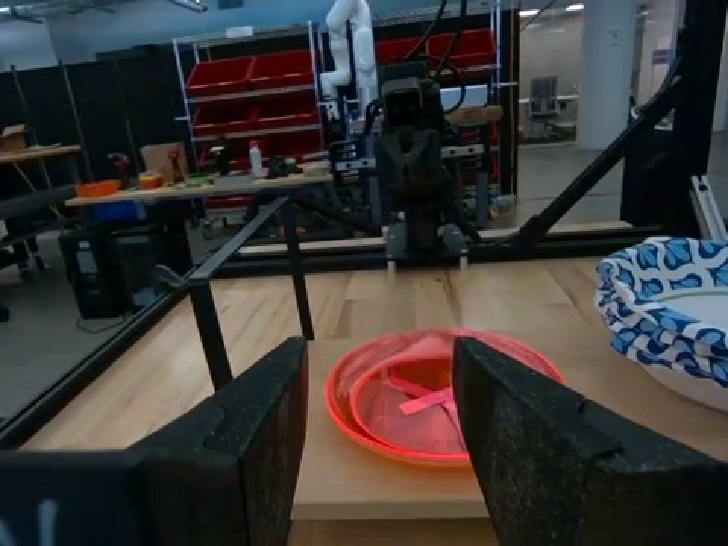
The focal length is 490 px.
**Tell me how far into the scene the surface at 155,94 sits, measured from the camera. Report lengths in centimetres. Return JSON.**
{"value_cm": 402.9}

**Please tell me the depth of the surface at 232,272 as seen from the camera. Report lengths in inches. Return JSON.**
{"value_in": 32.3}

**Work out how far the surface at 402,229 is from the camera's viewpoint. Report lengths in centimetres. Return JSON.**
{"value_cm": 79.4}

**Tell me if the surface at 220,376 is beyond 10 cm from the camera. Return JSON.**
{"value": true}

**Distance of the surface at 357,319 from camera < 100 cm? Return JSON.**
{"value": true}

